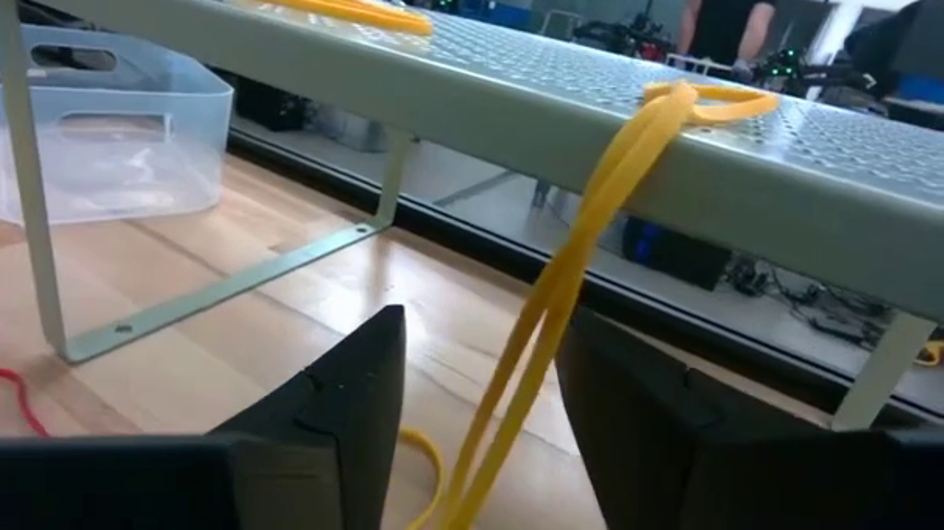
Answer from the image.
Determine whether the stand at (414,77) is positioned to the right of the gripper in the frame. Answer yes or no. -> No
